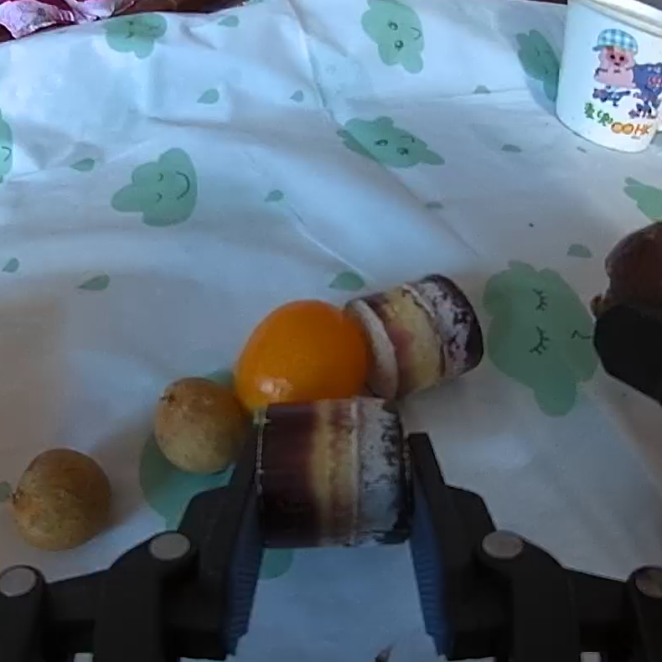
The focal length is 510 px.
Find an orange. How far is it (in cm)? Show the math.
Pixel: (307, 354)
Edge pixels: (237, 361), (366, 342)
Size in pixels = √((366 - 237)² + (361 - 342)²) = 130 px
Real size ≈ 3.5 cm
Depth = focal length × real size / size in pixels = 510 × 3.5 / 130 = 13.7 cm
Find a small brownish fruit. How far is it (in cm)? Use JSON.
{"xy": [59, 501], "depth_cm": 10.9}
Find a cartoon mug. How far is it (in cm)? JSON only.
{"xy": [633, 66], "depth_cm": 24.6}
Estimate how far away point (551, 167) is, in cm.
26.5
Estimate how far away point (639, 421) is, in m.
0.147
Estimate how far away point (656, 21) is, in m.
0.263
